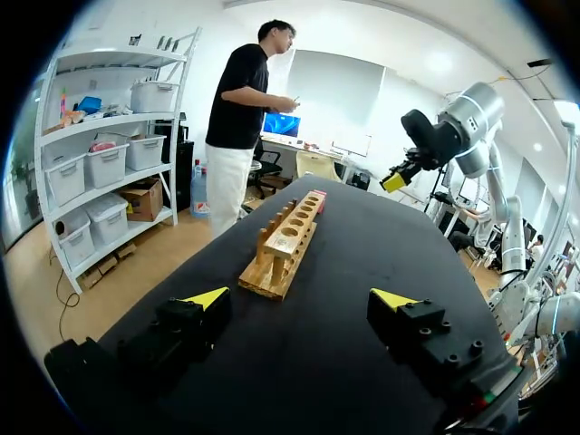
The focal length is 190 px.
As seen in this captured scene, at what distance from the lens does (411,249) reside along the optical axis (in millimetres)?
478

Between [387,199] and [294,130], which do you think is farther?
[294,130]

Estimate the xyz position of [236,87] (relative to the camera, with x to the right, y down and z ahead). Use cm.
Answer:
(-25.1, -54.3, 60.5)

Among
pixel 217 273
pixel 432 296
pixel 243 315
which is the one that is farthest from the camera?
pixel 432 296

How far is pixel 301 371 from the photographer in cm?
15.9

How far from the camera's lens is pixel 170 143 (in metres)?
1.16

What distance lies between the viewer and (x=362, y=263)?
0.37m

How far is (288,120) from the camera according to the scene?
103.81 inches

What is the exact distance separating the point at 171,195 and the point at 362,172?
94.30 inches

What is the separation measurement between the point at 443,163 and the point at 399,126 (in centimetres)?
273.1

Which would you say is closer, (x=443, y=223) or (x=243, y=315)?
(x=243, y=315)

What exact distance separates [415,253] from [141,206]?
1668 millimetres

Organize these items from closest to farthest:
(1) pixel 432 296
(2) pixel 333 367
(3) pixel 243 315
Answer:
(2) pixel 333 367, (3) pixel 243 315, (1) pixel 432 296

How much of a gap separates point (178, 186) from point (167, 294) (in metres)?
1.76

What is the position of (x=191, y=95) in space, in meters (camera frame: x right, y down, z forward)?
(-1.154, -1.355, 1.482)

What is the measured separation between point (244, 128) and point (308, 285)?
0.75 m

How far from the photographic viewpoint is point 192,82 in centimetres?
138.4

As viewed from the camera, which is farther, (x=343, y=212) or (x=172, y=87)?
(x=172, y=87)

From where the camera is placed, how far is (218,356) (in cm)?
15.1

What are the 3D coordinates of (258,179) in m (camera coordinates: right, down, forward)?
(-0.553, -0.572, 2.548)

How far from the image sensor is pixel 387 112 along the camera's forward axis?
2.29 m

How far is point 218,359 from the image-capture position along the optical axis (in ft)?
0.48

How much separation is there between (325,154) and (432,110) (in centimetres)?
192.3
